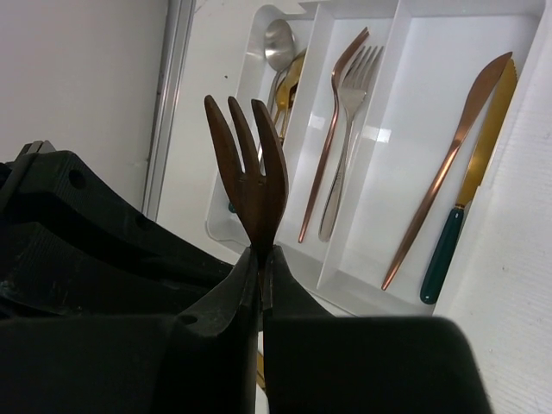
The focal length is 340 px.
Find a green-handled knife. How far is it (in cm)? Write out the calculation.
Position in the image: (440, 263)
Edge pixels: (425, 303), (514, 65)
Size in the image = sqrt((514 - 425)**2 + (303 - 65)**2) = 254 px
Real size ~ 19.3 cm
Distance from the camera = focal length * real size / size in the image = 340 * 19.3 / 254 = 25.8 cm
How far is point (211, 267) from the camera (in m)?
0.158
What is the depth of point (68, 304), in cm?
10.7
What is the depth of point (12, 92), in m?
0.469
